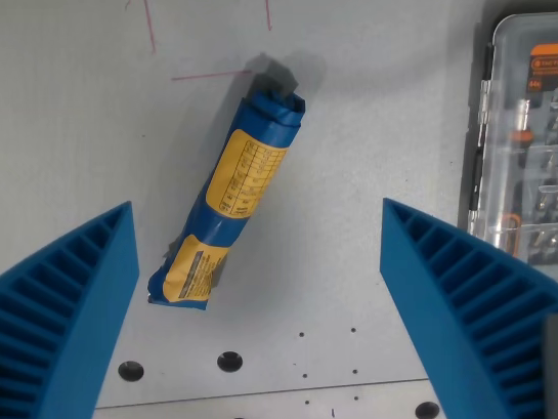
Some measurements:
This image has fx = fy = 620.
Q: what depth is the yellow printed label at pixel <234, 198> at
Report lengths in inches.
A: About 13.6 in.
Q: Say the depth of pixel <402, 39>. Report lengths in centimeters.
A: Close to 34.7 cm.
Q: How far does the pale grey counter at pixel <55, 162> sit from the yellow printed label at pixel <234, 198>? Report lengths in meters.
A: roughly 0.113 m
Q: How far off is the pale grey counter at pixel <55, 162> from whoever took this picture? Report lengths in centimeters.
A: Roughly 36.9 cm.
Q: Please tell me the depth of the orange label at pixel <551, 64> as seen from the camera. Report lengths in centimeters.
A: Its depth is about 34.7 cm.
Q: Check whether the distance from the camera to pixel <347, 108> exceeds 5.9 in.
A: yep
